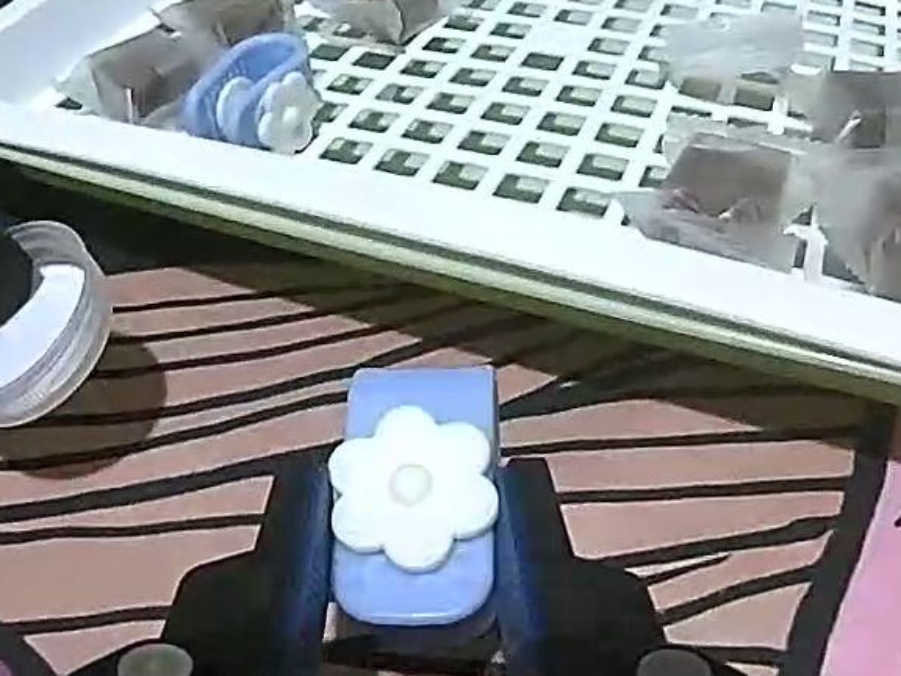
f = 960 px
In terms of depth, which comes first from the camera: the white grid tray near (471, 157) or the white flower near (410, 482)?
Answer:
the white flower
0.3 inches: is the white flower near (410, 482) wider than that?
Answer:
yep
